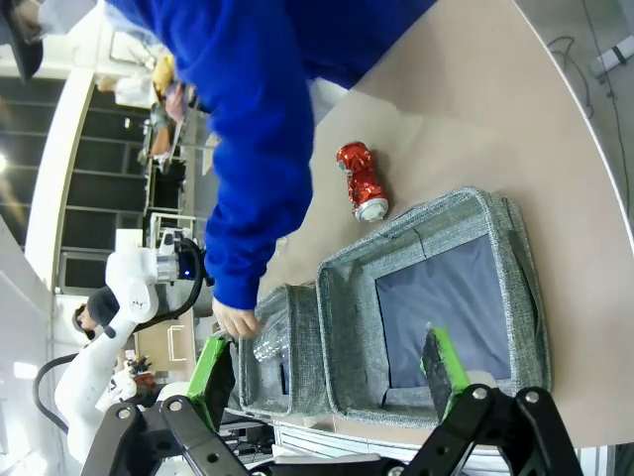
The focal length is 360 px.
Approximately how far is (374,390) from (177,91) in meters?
2.163

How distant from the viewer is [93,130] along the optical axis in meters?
5.143

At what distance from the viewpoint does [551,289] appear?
0.300 metres

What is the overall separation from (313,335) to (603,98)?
113.6 cm

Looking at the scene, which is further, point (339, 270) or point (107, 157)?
point (107, 157)

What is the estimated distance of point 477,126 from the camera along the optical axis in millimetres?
385

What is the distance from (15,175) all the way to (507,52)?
20.806 feet

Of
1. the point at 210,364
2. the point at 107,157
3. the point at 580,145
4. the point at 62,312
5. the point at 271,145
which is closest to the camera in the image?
the point at 210,364

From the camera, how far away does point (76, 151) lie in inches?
196.51

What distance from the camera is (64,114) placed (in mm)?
4756

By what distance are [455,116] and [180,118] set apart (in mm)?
2113

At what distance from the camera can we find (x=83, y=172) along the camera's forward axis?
198.56 inches

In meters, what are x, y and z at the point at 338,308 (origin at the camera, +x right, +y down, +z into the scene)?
(0.031, 0.092, 0.514)

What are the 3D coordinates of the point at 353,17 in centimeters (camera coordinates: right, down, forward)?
(5.5, -35.0, 47.2)

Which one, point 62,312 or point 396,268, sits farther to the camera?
point 62,312

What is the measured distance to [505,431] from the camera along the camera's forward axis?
3.82 inches

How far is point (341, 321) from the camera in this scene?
0.512 metres

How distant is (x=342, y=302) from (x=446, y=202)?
0.240 m

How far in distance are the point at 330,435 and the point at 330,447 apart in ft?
0.097

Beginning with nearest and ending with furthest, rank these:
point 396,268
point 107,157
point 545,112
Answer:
point 545,112 < point 396,268 < point 107,157

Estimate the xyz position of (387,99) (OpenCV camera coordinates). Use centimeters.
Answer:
(11.1, -22.9, 52.7)

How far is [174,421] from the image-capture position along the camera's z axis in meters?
0.096

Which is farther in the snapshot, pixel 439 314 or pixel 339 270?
pixel 339 270
